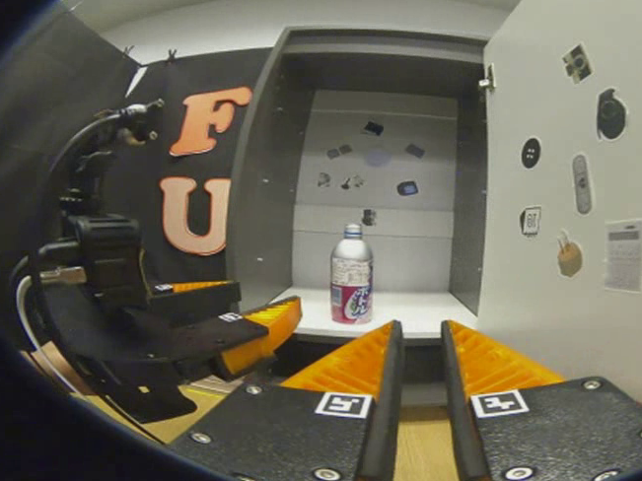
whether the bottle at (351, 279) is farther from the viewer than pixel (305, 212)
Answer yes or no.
No.
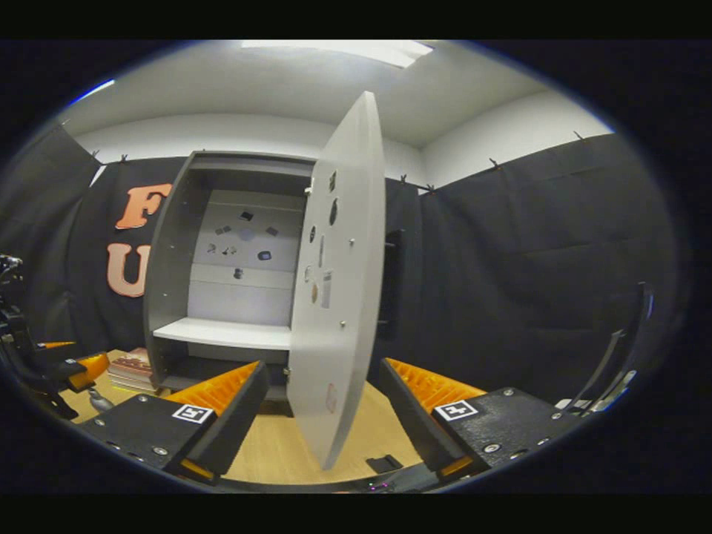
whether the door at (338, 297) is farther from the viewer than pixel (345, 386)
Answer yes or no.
Yes.
